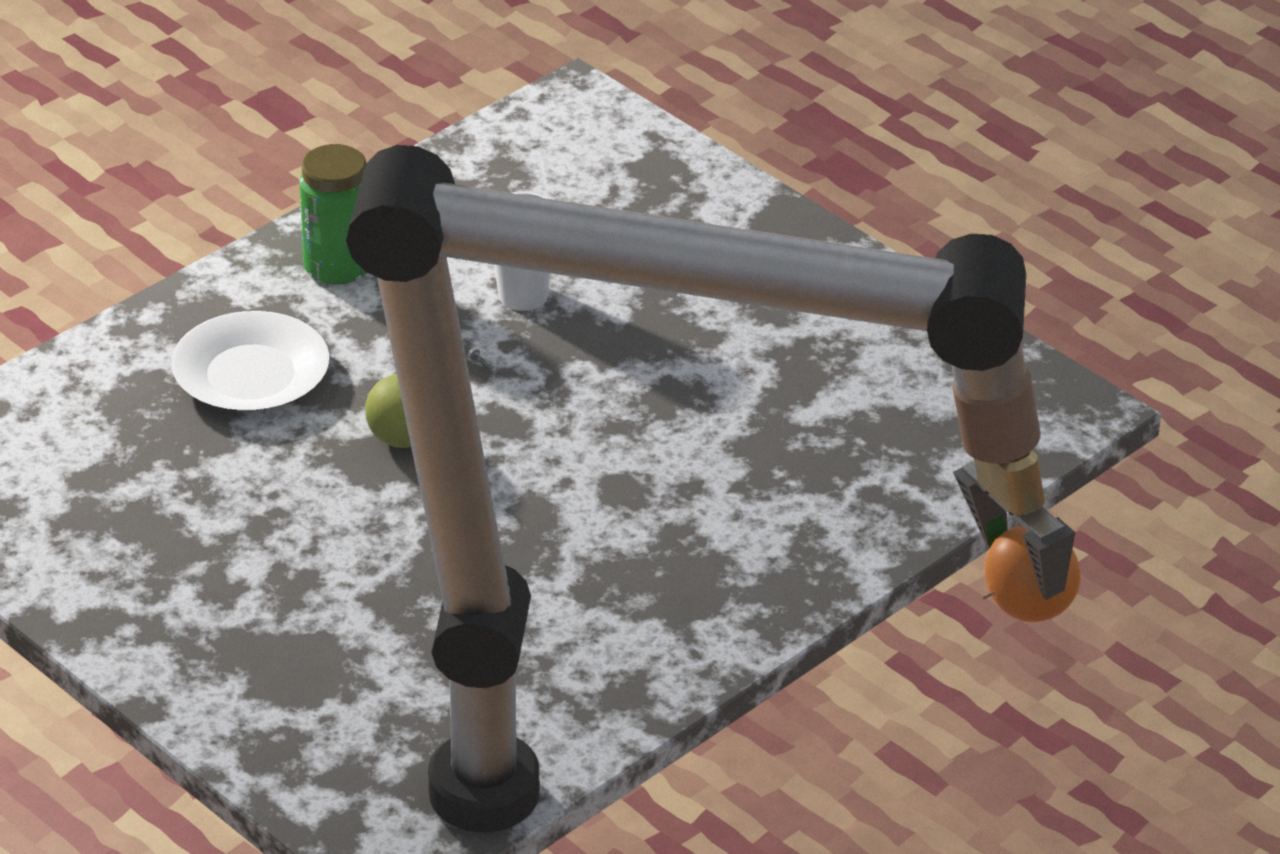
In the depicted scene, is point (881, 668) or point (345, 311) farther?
point (881, 668)

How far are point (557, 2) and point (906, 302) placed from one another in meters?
2.956

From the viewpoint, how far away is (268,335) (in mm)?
3740

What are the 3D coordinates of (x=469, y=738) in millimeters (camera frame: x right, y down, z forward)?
(-136, 248, 3222)

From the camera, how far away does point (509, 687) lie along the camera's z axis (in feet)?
10.497

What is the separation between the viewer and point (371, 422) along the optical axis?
3.608 metres

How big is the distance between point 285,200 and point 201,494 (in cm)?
188.5

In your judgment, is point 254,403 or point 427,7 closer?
point 254,403

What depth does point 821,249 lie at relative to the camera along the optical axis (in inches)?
114.68

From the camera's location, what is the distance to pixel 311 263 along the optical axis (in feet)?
12.480

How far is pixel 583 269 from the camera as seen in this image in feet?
9.554

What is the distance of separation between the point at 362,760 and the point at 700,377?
57.7 cm

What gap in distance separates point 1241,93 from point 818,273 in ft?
9.378

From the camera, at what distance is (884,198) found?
214.56 inches

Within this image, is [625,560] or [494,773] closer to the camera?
[494,773]

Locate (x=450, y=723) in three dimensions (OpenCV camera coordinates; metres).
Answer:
(-0.152, 0.238, 3.247)

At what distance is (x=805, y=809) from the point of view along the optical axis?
4.562 m
